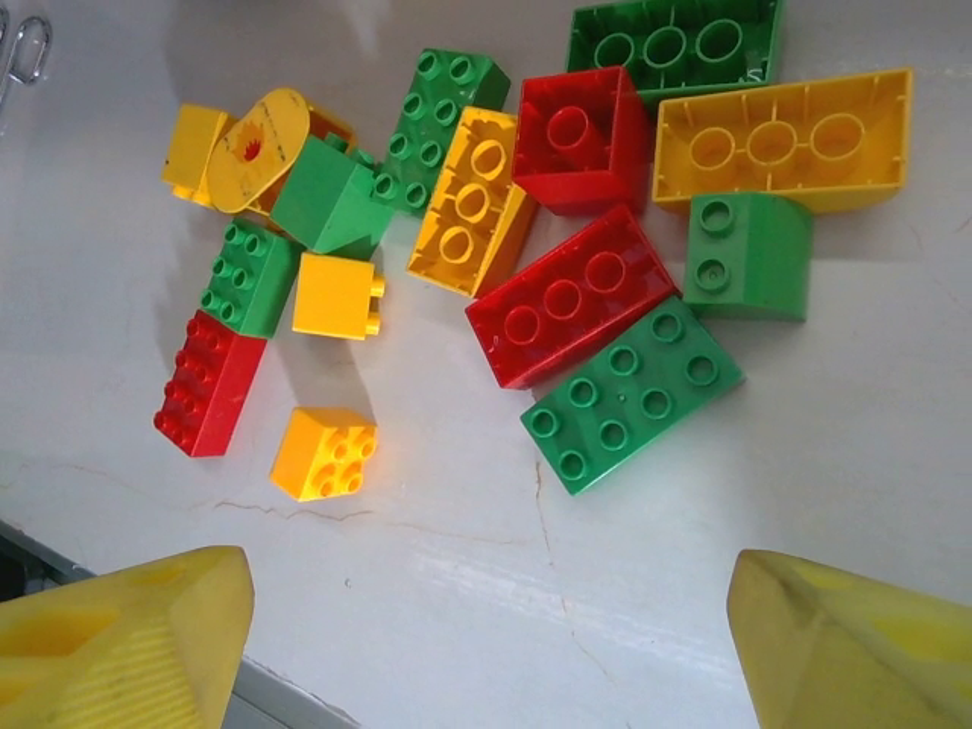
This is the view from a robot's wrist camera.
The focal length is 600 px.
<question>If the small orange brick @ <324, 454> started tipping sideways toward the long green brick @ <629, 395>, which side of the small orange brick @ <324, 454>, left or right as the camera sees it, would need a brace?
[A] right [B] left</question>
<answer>[A]</answer>
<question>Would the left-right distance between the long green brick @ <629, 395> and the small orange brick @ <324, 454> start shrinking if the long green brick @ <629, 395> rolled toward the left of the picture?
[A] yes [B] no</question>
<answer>[A]</answer>
